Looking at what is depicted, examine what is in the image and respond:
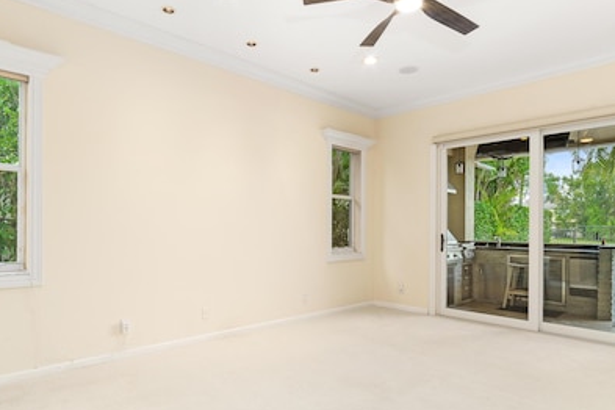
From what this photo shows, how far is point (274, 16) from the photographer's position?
3681 mm

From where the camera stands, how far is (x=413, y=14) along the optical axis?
12.0 ft

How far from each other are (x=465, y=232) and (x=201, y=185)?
11.5ft

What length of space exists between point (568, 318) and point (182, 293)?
429cm

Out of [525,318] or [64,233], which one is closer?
[64,233]

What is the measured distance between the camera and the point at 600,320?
15.0 feet

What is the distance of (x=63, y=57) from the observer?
11.5ft

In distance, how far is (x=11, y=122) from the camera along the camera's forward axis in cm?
333

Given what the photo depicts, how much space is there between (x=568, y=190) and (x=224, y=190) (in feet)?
12.6

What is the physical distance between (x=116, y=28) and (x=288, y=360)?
10.8ft

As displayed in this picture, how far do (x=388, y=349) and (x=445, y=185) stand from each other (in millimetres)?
2652

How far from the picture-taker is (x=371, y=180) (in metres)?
6.39

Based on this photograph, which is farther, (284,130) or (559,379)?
(284,130)

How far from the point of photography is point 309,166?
5.55m

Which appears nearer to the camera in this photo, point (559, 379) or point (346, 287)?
point (559, 379)

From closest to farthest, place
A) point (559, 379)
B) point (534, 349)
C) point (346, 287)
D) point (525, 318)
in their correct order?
1. point (559, 379)
2. point (534, 349)
3. point (525, 318)
4. point (346, 287)

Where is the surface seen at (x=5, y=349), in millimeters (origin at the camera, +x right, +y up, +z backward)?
(-2265, -1093, -3119)

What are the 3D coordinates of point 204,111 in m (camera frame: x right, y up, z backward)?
(-1.07, 0.96, -4.45)

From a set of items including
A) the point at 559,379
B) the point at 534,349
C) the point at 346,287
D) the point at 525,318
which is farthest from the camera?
the point at 346,287

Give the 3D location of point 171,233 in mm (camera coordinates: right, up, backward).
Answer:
(-1333, -294, -4120)

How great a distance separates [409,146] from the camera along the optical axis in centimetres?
605

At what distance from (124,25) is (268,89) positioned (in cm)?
174

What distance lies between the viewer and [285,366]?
11.6ft
